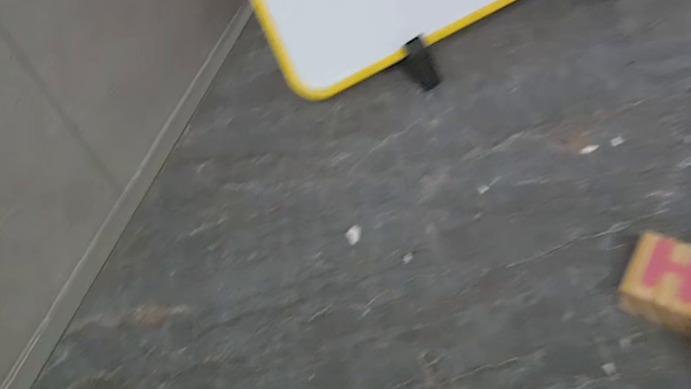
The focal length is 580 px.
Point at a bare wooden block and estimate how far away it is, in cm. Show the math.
Pixel: (670, 278)
Opposite edges: (657, 321), (684, 242)
Span in pixels = √((684 - 657)² + (321 - 242)²) = 83 px
Real span ≈ 3.3 cm
Depth = focal length × real span / span in pixels = 580 × 3.3 / 83 = 23.1 cm
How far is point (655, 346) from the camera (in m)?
0.228
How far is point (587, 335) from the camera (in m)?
0.239
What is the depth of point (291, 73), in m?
0.358
